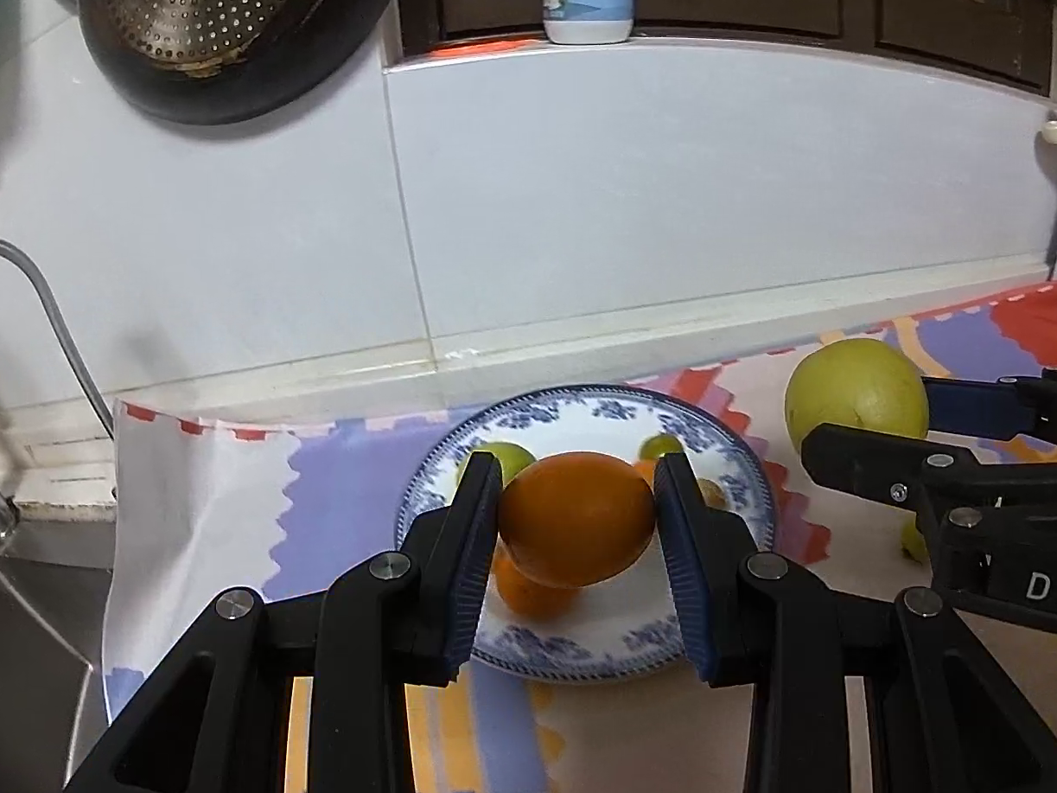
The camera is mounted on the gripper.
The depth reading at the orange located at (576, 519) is 10.4 cm.
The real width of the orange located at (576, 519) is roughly 3.4 cm.
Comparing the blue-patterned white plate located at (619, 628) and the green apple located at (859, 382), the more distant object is the blue-patterned white plate.
